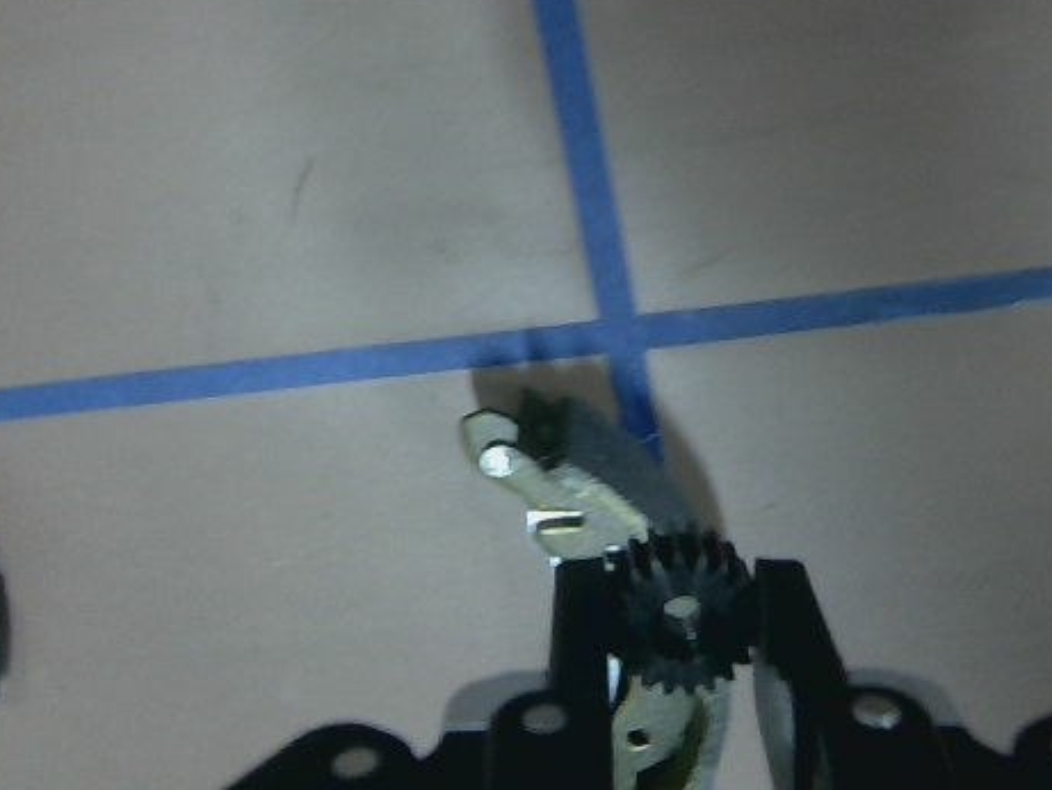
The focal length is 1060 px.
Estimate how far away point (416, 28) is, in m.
0.242
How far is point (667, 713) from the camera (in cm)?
11.4
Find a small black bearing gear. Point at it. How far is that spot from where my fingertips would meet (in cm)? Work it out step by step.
Where the fingertips would meet: at (679, 626), depth ≈ 16.0 cm
Small black bearing gear: at (685, 585), depth ≈ 14.8 cm
Ahead = object depth - fingertip depth = 14.8 - 16.0 = -1.2 cm
Right of the fingertips ≈ 0.0 cm
Down from the fingertips ≈ -1.0 cm
Total distance = √(ahead² + right² + down²) = √((-1.2)² + 0.0² + (-1.0)²) = 1.6 cm
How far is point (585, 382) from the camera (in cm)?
27.7
